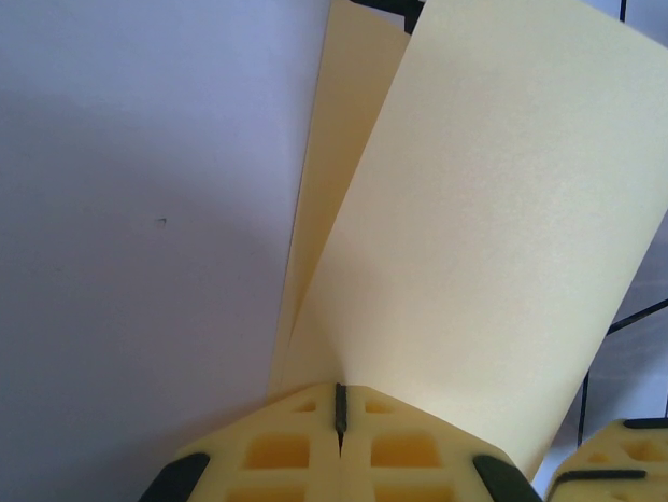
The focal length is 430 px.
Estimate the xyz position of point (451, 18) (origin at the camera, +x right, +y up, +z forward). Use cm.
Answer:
(2.6, 5.1, 9.3)

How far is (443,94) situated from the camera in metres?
0.095

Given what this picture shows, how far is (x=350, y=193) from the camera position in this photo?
0.291 ft

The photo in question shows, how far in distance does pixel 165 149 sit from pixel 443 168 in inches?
2.42

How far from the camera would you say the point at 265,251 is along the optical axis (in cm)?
8.1

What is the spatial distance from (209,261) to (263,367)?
0.024 m

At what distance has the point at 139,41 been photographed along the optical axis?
0.064 metres

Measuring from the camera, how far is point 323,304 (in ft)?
0.295

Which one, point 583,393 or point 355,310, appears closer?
point 355,310

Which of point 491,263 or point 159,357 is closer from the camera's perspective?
point 159,357

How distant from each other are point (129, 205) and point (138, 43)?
0.024 m

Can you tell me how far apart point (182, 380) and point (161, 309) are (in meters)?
0.014

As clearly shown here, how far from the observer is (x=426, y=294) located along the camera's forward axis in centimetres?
10.4

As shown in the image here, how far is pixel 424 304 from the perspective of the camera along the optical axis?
105 millimetres

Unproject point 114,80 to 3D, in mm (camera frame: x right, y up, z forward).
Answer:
(-33, 25, 63)

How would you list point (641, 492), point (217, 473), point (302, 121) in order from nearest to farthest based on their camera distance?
point (217, 473), point (302, 121), point (641, 492)

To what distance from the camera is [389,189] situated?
9.3 cm

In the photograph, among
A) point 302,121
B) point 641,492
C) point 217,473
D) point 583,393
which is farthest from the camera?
point 583,393

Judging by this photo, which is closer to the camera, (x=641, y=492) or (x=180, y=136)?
(x=180, y=136)

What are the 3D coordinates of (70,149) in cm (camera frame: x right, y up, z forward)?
(-3.8, 1.5, 6.1)

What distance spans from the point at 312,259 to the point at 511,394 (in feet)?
0.261

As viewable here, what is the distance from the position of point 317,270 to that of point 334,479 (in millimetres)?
41

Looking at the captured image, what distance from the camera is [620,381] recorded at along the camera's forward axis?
190mm
